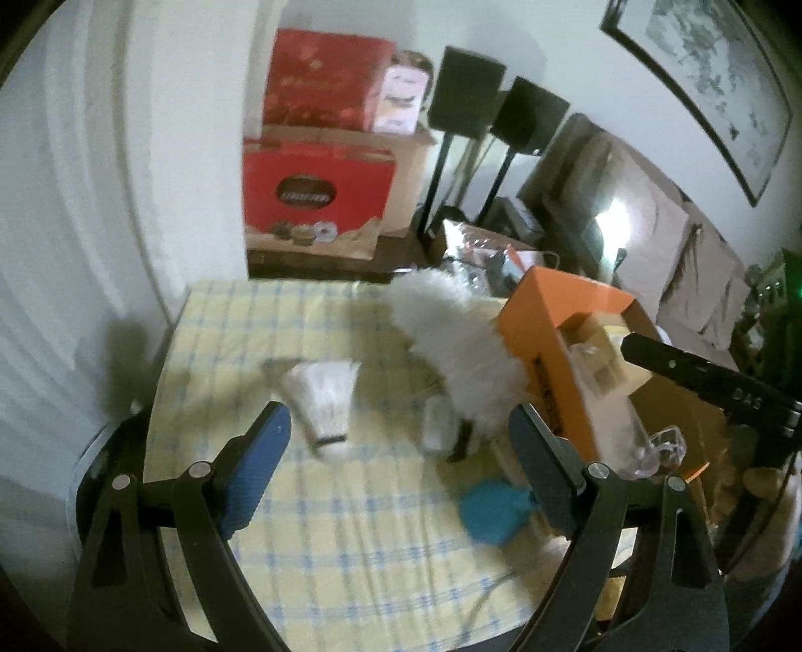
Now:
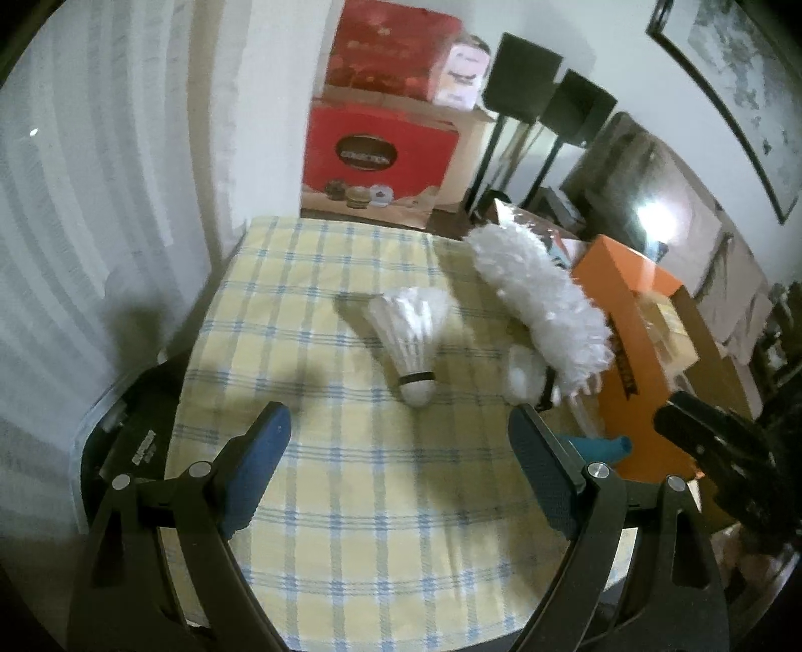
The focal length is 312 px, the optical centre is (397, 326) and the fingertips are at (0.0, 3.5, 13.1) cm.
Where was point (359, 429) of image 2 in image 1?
[286, 483]
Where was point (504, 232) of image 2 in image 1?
[420, 282]
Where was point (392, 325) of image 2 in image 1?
[304, 396]
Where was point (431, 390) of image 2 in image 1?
[344, 450]
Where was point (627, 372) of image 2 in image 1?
[554, 414]
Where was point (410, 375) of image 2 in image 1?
[323, 439]
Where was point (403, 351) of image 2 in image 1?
[316, 417]
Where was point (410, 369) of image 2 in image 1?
[323, 433]
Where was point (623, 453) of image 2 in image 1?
[531, 507]
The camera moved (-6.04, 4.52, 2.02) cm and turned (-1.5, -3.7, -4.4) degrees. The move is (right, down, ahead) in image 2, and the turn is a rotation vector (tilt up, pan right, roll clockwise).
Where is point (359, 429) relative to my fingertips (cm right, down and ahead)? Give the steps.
Same point in image 1: (286, 483)
Lens distortion: too large to triangulate
Estimated depth: about 21.0 cm
Right of the camera: about -2.7 cm
Down from the camera: about 7.2 cm
From the fingertips = (right, down, depth) - fingertips = (-2.7, 7.2, 21.0) - (0.0, 3.5, 13.1) = (-2.7, 3.7, 7.9) cm
Is that point where the fingertips would close? no
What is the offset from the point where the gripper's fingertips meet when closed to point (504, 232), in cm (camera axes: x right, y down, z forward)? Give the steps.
Same point in image 1: (420, 282)
Lens distortion: too large to triangulate
Estimated depth: about 29.0 cm
Right of the camera: about 10.7 cm
Down from the camera: about -9.4 cm
From the fingertips = (right, down, depth) - fingertips = (10.7, -9.4, 29.0) - (0.0, 3.5, 13.1) = (10.7, -12.9, 15.9) cm
Is that point where the fingertips would close? no
